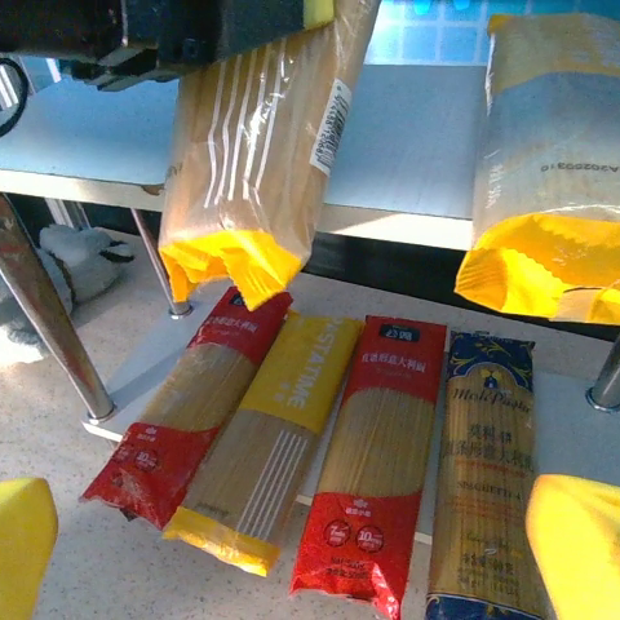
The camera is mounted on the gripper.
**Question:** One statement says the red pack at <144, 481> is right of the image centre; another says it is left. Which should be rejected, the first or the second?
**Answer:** the first

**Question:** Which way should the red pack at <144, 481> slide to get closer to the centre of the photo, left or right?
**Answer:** right

